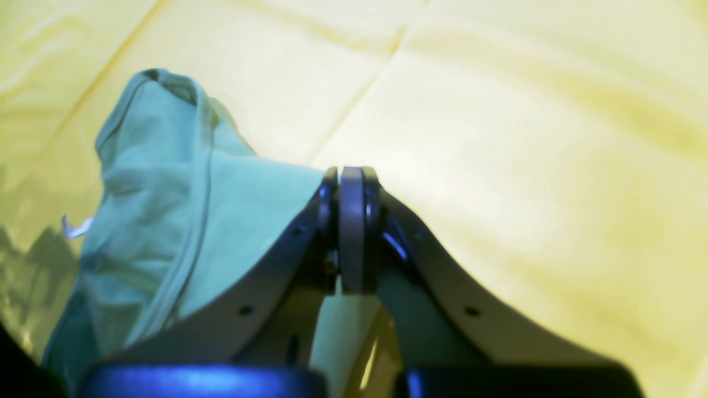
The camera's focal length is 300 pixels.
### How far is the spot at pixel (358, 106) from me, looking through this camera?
About 217 millimetres.

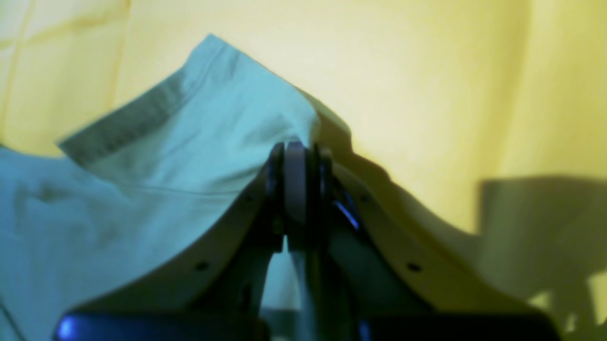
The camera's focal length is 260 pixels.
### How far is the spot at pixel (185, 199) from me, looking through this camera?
About 146 millimetres.

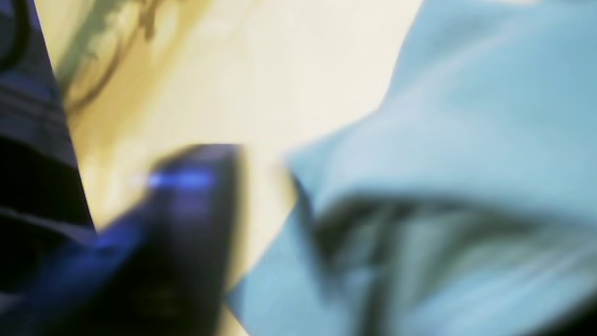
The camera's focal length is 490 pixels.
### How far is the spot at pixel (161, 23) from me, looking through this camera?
About 363 millimetres.

